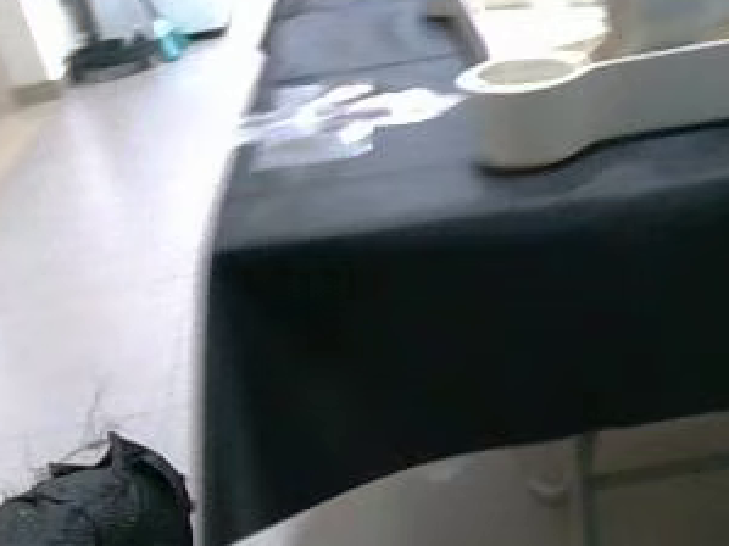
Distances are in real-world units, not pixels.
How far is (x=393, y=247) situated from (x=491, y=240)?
4.0 centimetres

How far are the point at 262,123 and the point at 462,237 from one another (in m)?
0.21

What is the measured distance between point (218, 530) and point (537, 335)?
15.1 cm

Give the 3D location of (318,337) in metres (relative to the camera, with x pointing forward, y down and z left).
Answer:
(0.412, 0.027, 0.019)

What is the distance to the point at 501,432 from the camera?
1.363ft

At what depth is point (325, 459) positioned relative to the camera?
0.42m

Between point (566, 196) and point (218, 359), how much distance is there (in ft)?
0.52

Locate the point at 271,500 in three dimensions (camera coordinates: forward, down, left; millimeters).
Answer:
(397, 93, 38)

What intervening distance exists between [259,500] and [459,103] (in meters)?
0.25

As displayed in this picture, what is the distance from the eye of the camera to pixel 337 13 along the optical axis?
799 mm

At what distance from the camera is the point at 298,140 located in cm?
53.4

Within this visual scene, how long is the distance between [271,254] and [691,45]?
20.2 centimetres

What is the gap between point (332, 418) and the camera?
41.6 centimetres

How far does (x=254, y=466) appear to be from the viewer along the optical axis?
0.40 m

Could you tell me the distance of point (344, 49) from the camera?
2.273ft

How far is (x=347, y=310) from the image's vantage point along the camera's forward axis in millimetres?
409

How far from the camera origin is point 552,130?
42.4cm

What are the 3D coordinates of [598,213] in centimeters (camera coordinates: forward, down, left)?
(39.5, -2.4, -9.4)
